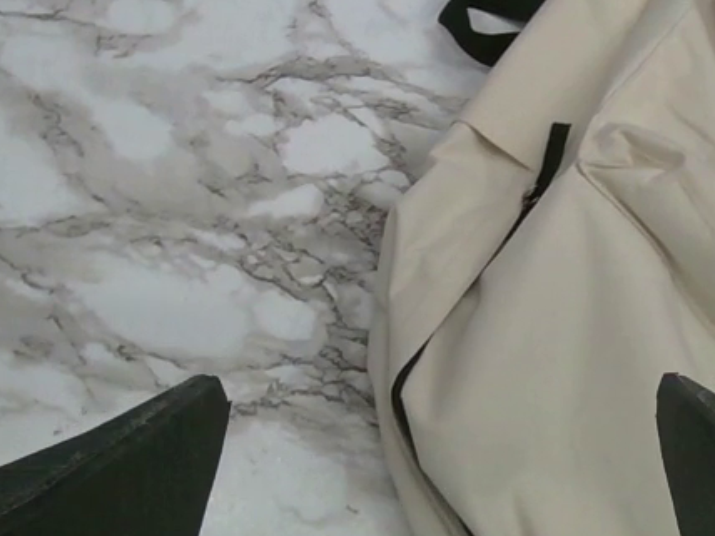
The surface at column 92, row 486 vs the surface at column 365, row 60: is the first one farther from the camera?
Answer: No.
From where this photo was taken, how far away is the surface at column 39, row 488?
Answer: Around 9.4 cm.
Tell me which of the surface at column 116, row 122 and the surface at column 704, row 291 is more distant from the lens.
Answer: The surface at column 116, row 122.
What's the range from the camera to the surface at column 111, row 227?
Answer: Around 37.5 cm.
